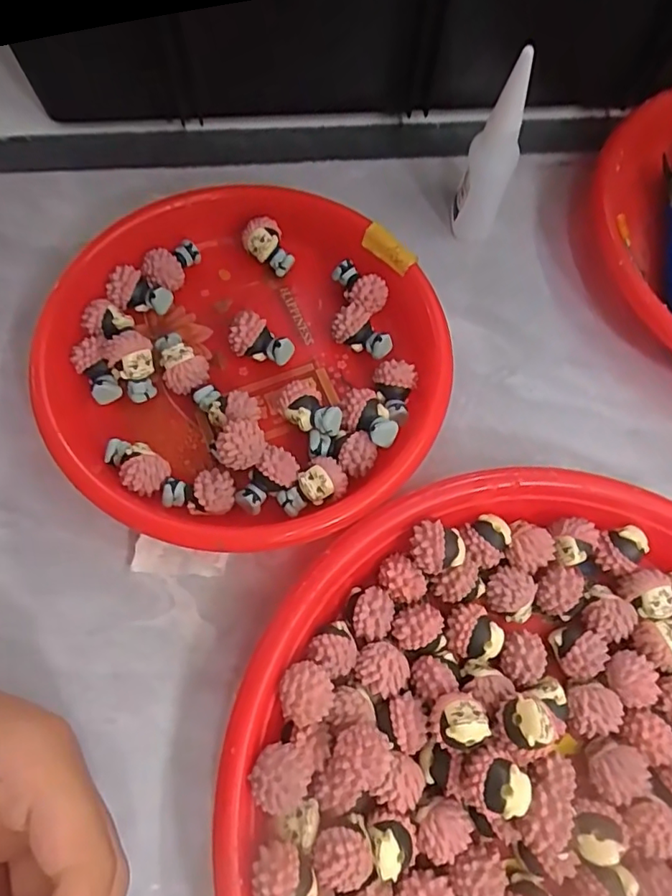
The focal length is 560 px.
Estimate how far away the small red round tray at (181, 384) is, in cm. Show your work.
Edges: (29, 368), (451, 368)
Real size ≈ 19.2 cm
Apparent size = 451 - 29 = 422 px
Depth = focal length × real size / apparent size = 560 × 19.2 / 422 = 25.5 cm
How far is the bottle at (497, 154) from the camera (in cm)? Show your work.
Edges: (533, 46), (457, 238)
Real size ≈ 9.9 cm
Apparent size = √((533 - 457)² + (238 - 46)²) = 206 px
Depth = focal length × real size / apparent size = 560 × 9.9 / 206 = 26.9 cm
